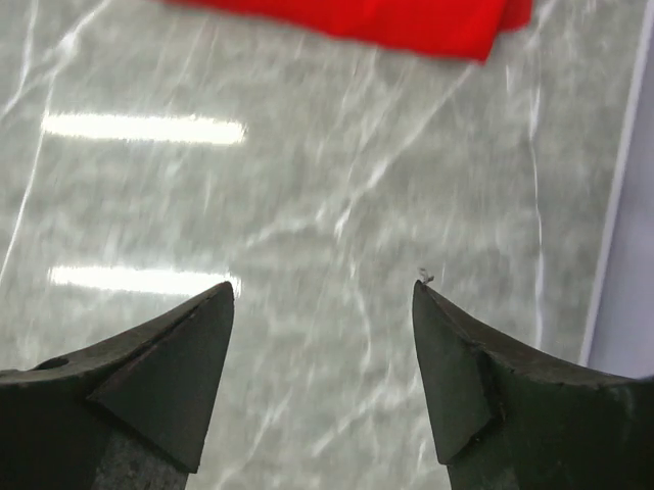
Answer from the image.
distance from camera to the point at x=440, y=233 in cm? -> 27.7
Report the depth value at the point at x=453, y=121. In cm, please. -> 26.3
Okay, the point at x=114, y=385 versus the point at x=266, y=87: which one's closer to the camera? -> point at x=114, y=385
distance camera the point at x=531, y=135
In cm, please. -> 26.2
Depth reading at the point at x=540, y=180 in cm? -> 26.7
